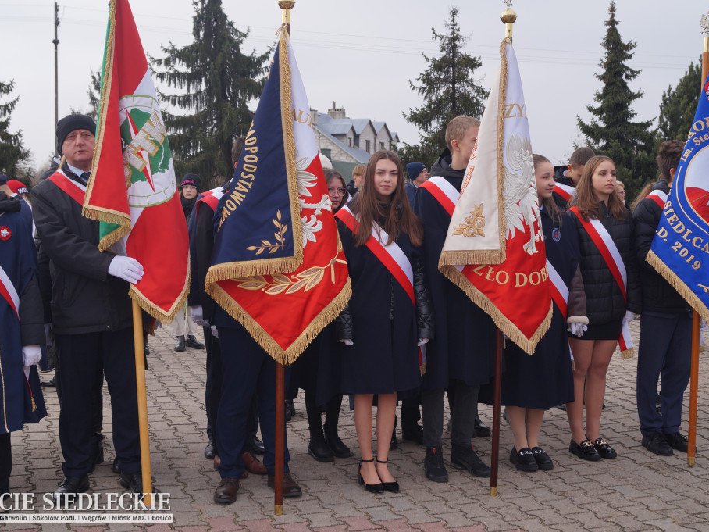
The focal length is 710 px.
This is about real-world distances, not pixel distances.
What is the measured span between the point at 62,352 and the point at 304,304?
1.46 metres

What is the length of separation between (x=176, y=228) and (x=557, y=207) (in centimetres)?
259

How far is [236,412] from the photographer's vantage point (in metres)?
4.27

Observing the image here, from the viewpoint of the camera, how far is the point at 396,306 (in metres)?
4.39

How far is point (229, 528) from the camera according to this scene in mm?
3841

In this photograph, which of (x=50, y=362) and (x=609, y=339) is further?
(x=50, y=362)

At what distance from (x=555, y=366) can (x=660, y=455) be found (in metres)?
1.21

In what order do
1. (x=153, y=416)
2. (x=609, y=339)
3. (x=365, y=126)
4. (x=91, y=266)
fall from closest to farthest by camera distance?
(x=91, y=266) → (x=609, y=339) → (x=153, y=416) → (x=365, y=126)

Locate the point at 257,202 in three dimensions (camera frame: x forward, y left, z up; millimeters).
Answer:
(4146, 563, 366)

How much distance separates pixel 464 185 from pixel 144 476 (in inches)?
101

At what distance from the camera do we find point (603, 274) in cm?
504

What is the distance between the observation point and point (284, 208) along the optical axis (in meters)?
4.14

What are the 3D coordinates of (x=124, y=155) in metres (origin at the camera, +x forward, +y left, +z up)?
(4.19, 1.34, 0.64)

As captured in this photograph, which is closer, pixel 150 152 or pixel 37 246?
pixel 150 152

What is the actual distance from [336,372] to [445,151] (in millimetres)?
1650

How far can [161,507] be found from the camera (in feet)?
13.5

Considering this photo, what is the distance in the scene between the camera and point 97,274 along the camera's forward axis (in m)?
4.05

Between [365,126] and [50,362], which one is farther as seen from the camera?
[365,126]

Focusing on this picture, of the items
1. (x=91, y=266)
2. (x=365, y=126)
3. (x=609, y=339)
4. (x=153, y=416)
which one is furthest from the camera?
(x=365, y=126)

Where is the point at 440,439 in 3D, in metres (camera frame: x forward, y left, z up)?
(4.69, -0.56, -1.14)

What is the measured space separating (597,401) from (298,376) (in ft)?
7.17

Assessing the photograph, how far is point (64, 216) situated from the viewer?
4.20 m

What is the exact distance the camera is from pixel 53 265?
14.2 feet
